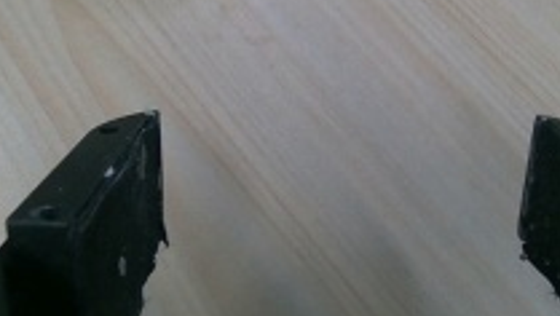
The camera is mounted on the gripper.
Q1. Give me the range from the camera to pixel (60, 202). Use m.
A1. 0.071 m

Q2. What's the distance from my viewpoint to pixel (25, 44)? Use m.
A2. 0.146 m

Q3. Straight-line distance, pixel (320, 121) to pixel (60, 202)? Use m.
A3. 0.084 m

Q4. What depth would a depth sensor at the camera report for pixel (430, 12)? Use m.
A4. 0.157 m

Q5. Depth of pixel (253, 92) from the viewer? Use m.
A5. 0.146 m

